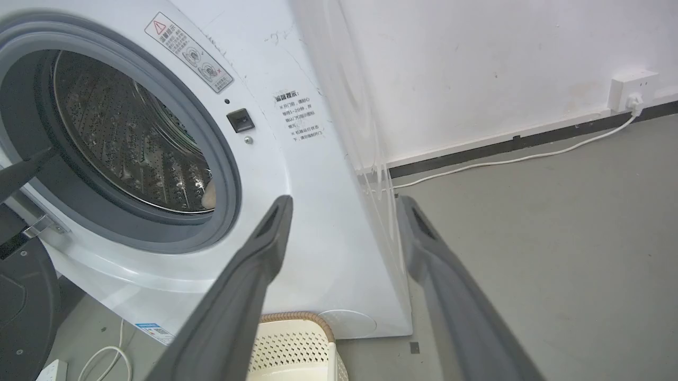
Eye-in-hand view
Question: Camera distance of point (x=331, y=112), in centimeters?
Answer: 23.6

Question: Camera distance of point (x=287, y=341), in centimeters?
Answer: 48.0

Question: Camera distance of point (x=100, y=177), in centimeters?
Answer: 44.5

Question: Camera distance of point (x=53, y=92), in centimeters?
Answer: 35.9

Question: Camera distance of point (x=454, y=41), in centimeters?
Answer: 63.7

